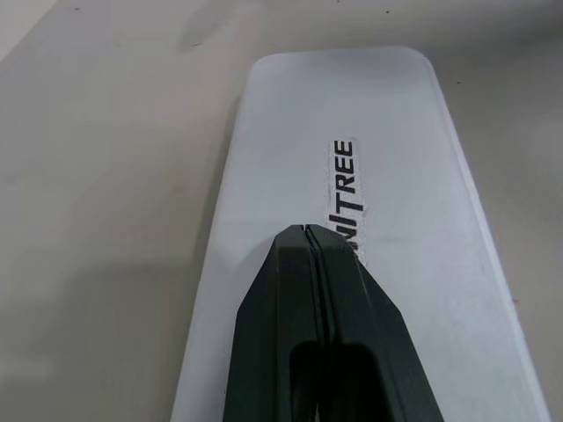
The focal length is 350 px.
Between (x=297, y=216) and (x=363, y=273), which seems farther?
(x=297, y=216)

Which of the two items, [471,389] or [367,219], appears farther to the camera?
[367,219]

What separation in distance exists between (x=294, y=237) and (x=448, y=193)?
0.179 ft

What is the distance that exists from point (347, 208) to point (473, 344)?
4.7cm

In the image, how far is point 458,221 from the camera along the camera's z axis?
0.100m

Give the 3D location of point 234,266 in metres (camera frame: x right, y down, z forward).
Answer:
(-0.013, 0.016, 0.101)

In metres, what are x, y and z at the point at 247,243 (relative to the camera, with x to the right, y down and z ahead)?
(-0.010, 0.010, 0.106)

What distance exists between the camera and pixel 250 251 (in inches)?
4.06

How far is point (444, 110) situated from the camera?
12.9cm

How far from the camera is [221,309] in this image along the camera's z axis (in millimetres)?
91

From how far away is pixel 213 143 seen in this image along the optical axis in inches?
6.04

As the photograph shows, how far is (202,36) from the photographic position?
0.763ft

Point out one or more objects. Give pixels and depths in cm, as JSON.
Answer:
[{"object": "lid", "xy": [345, 188], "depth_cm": 10.9}]

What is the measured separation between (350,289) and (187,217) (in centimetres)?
8.4

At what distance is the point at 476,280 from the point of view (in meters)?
0.090

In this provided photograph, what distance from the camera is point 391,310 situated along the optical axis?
0.065 meters

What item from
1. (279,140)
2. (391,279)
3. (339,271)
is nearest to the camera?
(339,271)
